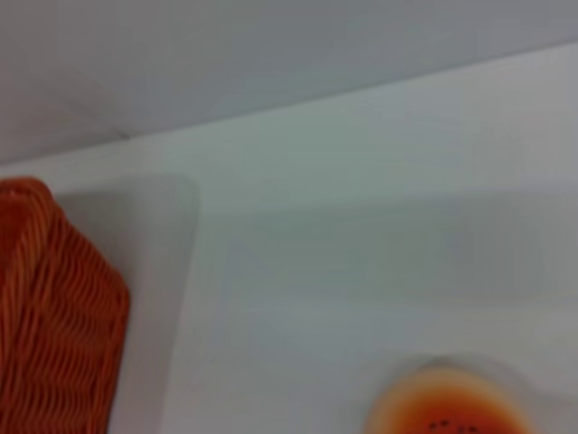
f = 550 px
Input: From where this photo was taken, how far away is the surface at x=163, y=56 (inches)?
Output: Its depth is about 14.5 inches.
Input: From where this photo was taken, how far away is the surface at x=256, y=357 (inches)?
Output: Its depth is about 14.1 inches.
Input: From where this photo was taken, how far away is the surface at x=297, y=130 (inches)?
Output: Its depth is about 16.2 inches.
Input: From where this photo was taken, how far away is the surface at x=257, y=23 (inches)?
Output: Its depth is about 13.1 inches.
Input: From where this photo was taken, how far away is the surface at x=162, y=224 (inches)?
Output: Its depth is about 17.4 inches.
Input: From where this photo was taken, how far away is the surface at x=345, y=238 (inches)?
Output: Its depth is about 14.1 inches.
